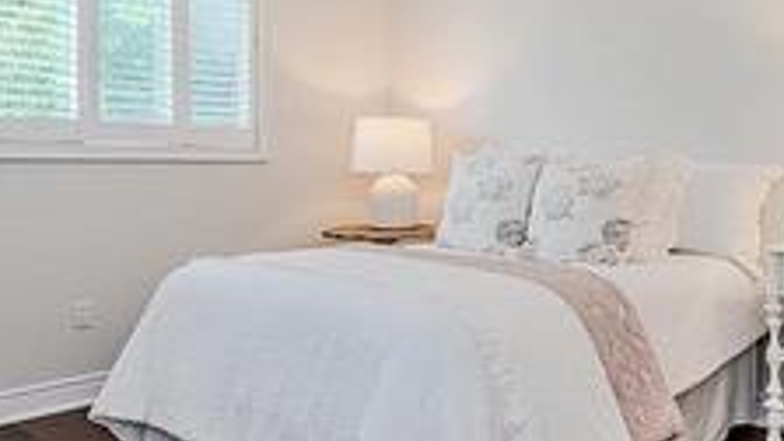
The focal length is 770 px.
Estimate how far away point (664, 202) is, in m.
2.811
